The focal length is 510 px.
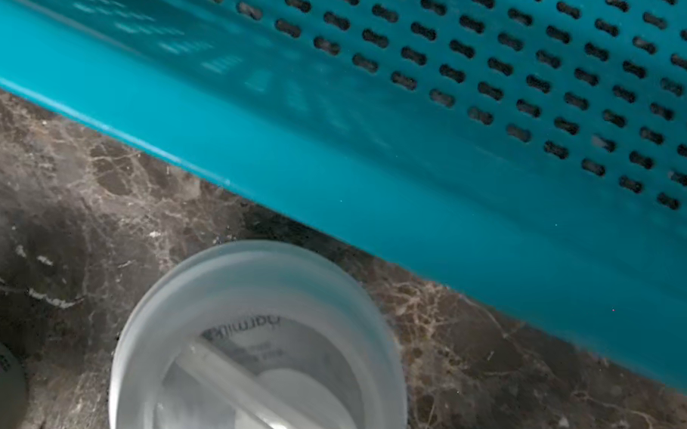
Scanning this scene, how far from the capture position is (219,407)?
4.76 inches

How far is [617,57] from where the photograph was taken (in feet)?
0.67

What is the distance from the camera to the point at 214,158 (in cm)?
7.9

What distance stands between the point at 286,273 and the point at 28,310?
0.12 meters

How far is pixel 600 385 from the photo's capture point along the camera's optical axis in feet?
0.72

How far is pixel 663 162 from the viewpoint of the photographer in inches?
8.32

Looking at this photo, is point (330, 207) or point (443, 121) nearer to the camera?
point (330, 207)

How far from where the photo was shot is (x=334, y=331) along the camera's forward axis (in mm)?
117

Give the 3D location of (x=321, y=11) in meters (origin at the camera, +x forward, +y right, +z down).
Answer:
(0.179, -0.009, -0.068)

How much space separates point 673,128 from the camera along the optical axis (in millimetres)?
211

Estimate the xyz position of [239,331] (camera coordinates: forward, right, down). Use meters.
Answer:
(0.117, -0.025, 0.025)

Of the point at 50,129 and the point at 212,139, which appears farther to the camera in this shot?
the point at 50,129

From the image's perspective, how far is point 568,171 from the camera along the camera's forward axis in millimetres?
204

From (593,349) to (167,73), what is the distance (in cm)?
8.3

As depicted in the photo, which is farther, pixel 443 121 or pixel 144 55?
pixel 443 121

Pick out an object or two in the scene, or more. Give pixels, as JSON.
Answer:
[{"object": "clear-lidded yogurt cup", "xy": [255, 406]}]

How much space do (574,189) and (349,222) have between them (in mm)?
145

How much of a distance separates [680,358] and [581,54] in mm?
131
